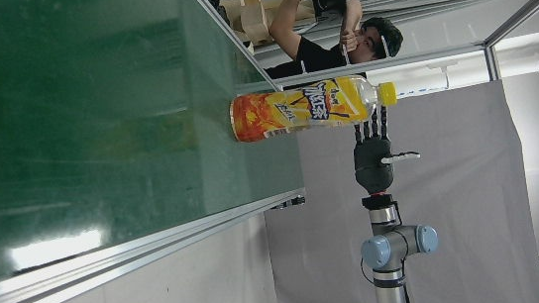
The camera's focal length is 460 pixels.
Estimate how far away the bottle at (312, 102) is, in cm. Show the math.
True size ≈ 5.8 cm
Edges: (309, 85), (316, 125)
Size in the image = √((316 - 309)² + (125 - 85)²) = 41 px
Distance = focal length × true size / size in the image = 460 × 5.8 / 41 = 65.1 cm
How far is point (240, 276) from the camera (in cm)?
126.2
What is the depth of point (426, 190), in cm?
158.4
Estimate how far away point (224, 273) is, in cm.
112.8
